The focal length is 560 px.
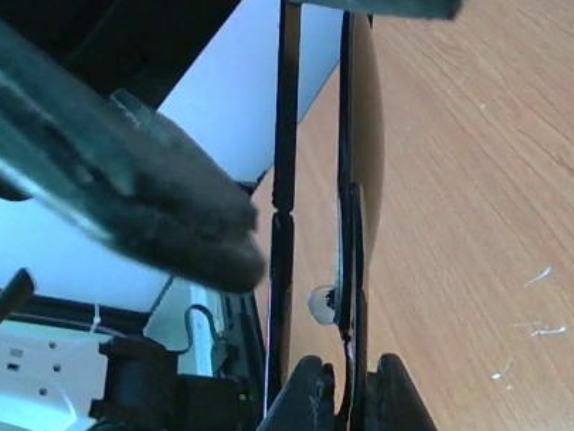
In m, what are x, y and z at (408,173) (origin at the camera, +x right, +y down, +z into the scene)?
(0.094, -0.032, 0.418)

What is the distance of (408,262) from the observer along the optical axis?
39.1cm

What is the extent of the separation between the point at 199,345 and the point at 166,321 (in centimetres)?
14.9

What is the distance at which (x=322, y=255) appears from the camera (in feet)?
1.627

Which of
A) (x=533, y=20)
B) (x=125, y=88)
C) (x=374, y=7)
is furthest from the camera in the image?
(x=533, y=20)

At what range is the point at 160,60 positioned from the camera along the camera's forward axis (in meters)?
0.112

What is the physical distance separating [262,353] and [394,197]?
21.7cm

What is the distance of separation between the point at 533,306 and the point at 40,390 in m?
0.338

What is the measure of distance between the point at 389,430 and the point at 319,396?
0.013 metres

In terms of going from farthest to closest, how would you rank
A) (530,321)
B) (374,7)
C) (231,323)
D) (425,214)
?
(231,323)
(425,214)
(530,321)
(374,7)

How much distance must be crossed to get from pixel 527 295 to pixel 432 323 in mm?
75

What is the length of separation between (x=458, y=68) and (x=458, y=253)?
0.142m

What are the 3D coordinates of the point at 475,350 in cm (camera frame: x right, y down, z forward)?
(11.1, 7.9, 31.9)

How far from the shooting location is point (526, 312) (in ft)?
0.968

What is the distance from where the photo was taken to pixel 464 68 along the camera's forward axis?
0.391m

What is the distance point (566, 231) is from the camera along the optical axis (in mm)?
285

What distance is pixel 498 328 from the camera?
0.309 m

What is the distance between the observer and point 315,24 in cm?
60.3

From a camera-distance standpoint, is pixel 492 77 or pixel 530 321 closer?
pixel 530 321

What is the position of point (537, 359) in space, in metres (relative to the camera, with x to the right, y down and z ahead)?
(0.132, 0.076, 0.282)

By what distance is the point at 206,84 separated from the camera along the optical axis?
0.641 metres

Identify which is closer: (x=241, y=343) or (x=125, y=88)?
(x=125, y=88)

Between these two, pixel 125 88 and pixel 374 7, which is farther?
pixel 125 88
